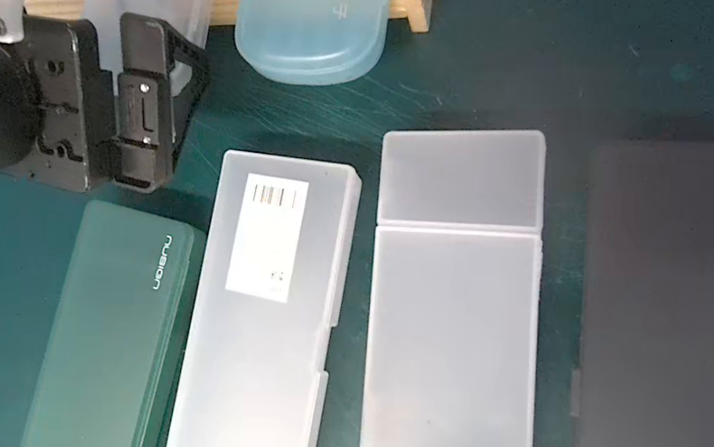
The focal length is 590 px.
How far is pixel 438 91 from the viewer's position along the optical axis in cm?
31.5

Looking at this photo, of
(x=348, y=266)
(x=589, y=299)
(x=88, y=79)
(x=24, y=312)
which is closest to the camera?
(x=88, y=79)

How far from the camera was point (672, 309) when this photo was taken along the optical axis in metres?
0.256

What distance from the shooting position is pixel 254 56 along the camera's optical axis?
11.73 inches

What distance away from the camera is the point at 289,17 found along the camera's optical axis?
0.296m

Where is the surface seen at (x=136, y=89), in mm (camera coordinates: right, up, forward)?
(-93, 52, 240)

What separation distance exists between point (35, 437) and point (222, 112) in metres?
0.200

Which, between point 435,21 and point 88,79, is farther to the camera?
point 435,21

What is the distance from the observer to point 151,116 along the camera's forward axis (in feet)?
0.794

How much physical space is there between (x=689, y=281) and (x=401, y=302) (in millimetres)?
113

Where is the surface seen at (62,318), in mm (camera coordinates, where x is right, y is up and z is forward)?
(-166, -49, 311)

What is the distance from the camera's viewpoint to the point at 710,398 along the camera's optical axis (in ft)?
0.812

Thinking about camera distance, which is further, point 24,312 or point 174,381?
point 24,312

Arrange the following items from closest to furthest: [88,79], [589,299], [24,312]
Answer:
[88,79] → [589,299] → [24,312]

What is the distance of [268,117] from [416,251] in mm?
116

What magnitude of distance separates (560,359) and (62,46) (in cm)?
24.3

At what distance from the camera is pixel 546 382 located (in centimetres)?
27.6

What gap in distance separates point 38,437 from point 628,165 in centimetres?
31.7

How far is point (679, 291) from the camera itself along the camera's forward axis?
0.256 metres

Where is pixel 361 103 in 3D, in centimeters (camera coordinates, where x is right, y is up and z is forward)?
(0.0, 5.9, 32.2)

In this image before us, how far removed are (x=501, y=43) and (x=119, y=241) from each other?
221mm

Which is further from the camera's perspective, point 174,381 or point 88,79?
point 174,381

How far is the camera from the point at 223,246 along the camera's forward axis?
0.981 ft
